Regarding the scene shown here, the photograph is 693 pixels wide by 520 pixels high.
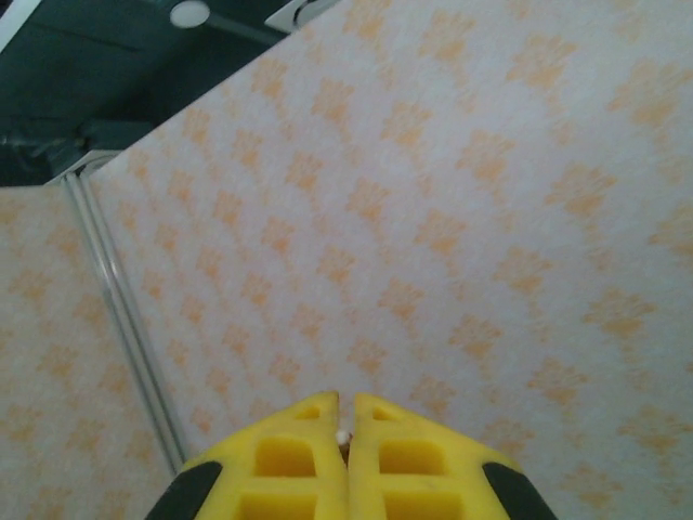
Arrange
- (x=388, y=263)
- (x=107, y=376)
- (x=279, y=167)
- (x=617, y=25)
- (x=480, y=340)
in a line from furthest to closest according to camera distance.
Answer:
(x=107, y=376), (x=279, y=167), (x=388, y=263), (x=480, y=340), (x=617, y=25)

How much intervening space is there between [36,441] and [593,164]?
78.9 cm

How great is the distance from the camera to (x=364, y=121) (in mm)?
484

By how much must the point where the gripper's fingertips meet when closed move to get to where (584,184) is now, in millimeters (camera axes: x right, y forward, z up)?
(219, 302, 103)

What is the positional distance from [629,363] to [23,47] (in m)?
3.708

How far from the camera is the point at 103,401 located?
2.250ft

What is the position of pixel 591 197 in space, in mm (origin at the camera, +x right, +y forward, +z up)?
(226, 395, 55)

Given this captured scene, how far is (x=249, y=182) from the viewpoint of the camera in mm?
578

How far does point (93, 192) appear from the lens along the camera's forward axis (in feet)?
2.419

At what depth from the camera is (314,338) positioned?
0.581m

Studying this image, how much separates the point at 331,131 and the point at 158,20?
138.83 inches

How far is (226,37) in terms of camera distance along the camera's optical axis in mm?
3335

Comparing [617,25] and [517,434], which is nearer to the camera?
[617,25]

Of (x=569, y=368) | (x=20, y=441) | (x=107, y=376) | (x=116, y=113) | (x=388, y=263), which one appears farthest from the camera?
(x=116, y=113)

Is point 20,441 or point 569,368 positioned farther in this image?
point 20,441

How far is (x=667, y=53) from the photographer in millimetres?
348

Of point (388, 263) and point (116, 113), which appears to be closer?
point (388, 263)

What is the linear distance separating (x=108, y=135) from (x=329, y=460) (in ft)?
13.815

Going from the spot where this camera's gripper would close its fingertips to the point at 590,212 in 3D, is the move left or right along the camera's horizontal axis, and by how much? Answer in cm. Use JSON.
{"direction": "right", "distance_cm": 22.6}

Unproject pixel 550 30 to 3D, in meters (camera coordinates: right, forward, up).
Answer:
(0.182, 0.382, 0.206)

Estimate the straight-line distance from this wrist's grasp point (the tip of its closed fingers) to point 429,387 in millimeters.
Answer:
449

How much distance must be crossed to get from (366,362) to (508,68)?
0.373m

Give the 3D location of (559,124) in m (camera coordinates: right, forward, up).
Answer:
(0.196, 0.394, 0.124)

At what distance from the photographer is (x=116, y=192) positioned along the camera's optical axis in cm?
71.0

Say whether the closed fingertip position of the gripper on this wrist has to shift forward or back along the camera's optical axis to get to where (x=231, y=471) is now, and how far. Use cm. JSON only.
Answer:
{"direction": "back", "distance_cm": 3.2}

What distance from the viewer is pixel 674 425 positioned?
0.400m

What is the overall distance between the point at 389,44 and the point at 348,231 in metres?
0.213
